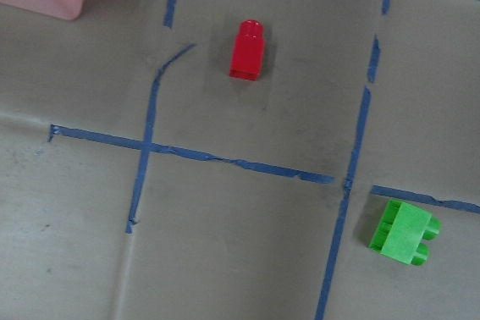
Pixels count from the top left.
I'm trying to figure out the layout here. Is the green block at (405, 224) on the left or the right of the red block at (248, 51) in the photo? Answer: Right
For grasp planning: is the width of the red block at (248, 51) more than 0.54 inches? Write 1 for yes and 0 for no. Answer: 1
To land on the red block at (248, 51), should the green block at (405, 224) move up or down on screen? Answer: Up
